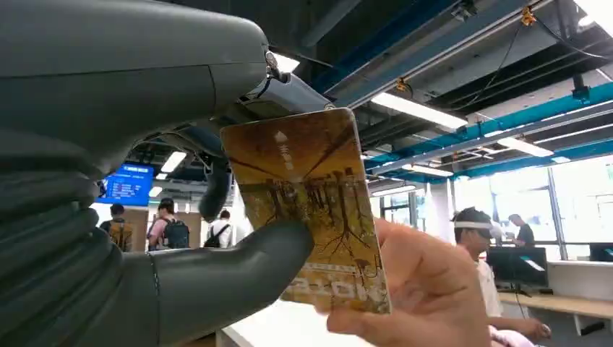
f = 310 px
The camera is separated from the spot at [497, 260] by 91 inches.
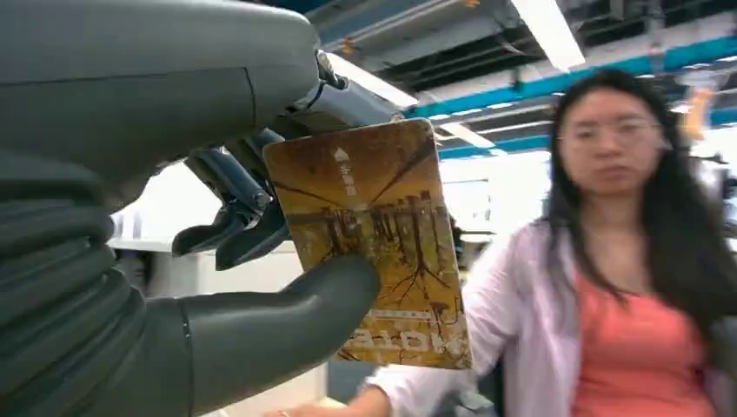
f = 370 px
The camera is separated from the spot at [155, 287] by 39 inches.
